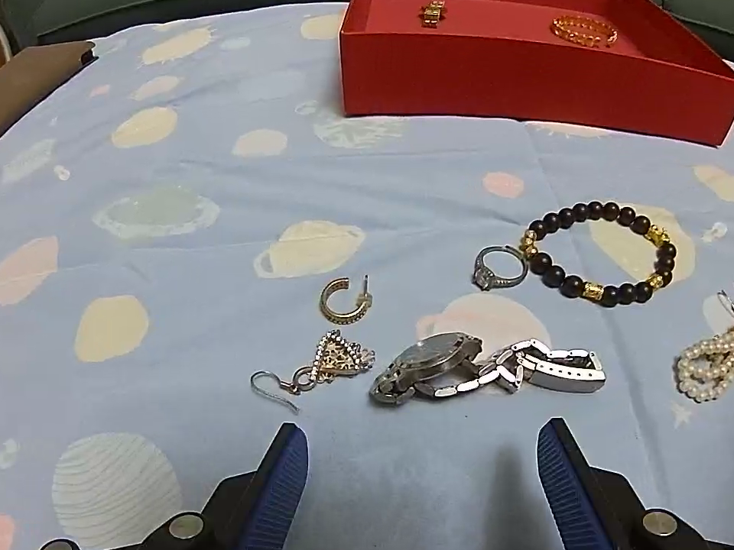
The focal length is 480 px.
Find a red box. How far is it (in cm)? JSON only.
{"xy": [492, 58], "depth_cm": 20.8}
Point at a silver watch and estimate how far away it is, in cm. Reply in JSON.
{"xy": [445, 351], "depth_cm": 14.3}
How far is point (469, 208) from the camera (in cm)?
19.8
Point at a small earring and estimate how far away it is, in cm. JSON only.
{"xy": [343, 282], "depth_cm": 17.2}
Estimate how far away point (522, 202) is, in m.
0.202
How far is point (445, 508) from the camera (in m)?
0.127
